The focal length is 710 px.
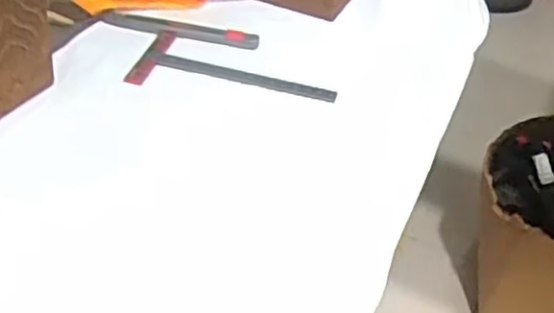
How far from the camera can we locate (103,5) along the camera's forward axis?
26.54 inches

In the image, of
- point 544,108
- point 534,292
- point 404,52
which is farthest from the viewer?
point 544,108

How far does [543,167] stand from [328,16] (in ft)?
2.520

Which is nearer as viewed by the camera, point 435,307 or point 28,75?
point 28,75

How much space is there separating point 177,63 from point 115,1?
0.113m

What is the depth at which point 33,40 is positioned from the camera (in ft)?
1.745

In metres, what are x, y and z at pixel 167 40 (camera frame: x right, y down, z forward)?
(-0.099, -0.105, 0.645)

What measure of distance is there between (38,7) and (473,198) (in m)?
1.292

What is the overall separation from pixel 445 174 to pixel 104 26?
114.4 centimetres

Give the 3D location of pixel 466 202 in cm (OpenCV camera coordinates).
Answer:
(43.3, 10.4, 162.6)

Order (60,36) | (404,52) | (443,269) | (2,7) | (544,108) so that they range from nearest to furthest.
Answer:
(2,7), (60,36), (404,52), (443,269), (544,108)

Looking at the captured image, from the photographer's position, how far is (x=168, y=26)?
655 mm

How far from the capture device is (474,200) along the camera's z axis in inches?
64.59

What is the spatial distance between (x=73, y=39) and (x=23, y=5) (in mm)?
127

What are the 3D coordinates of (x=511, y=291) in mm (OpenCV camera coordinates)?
(413, 238, 1252)

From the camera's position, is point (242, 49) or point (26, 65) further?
point (242, 49)

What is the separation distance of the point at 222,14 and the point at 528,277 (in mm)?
797

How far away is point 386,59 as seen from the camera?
29.88 inches

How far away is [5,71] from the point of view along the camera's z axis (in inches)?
20.22

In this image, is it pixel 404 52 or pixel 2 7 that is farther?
pixel 404 52

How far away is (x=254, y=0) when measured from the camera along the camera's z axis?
718 mm

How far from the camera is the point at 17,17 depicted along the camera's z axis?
50.8cm

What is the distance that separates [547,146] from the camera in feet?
4.615
